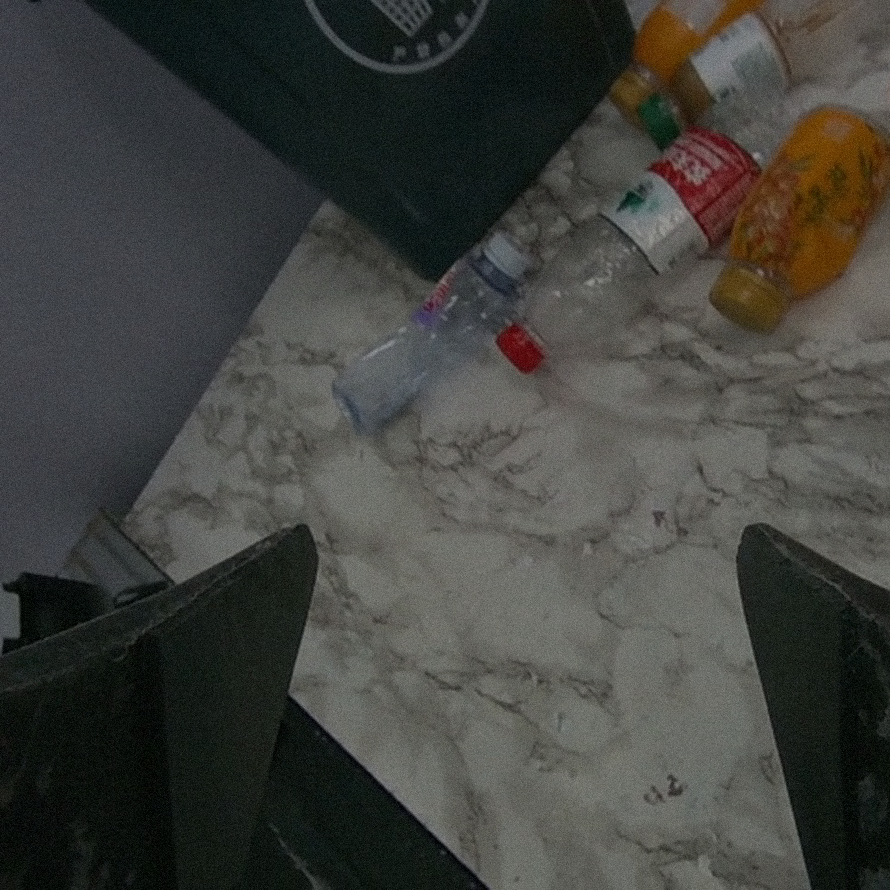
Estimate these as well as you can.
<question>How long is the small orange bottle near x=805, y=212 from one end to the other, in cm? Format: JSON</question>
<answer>{"answer_cm": 12.0}</answer>
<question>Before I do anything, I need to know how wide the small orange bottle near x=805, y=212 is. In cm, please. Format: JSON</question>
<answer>{"answer_cm": 6.6}</answer>
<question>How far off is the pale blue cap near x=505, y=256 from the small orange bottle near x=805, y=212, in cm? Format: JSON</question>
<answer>{"answer_cm": 20.7}</answer>
